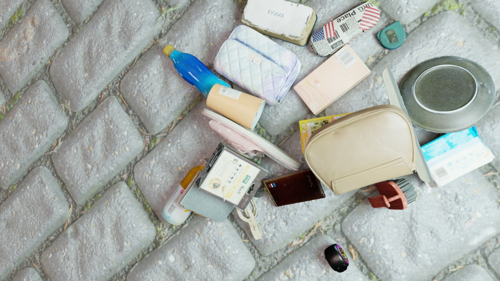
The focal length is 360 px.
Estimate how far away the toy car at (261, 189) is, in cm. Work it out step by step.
Edge pixels: (256, 158), (257, 197)
Real span: about 9.6 cm
Apparent span = sqrt((257 - 256)^2 + (197 - 158)^2) = 39 px
Distance = focal length * real span / apparent span = 360 * 9.6 / 39 = 88.6 cm
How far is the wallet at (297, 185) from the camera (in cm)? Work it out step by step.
Edge pixels: (267, 192), (320, 182)
Real span: about 12.5 cm
Apparent span = sqrt((320 - 267)^2 + (192 - 182)^2) = 54 px
Distance = focal length * real span / apparent span = 360 * 12.5 / 54 = 83.3 cm
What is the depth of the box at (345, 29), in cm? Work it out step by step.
Edge pixels: (312, 49), (377, 7)
Real span: about 17.7 cm
Apparent span = sqrt((377 - 312)^2 + (49 - 7)^2) = 77 px
Distance = focal length * real span / apparent span = 360 * 17.7 / 77 = 82.8 cm
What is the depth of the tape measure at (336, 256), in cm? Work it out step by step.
Edge pixels: (329, 246), (344, 270)
Real span: about 6.5 cm
Apparent span = sqrt((344 - 329)^2 + (270 - 246)^2) = 28 px
Distance = focal length * real span / apparent span = 360 * 6.5 / 28 = 83.6 cm
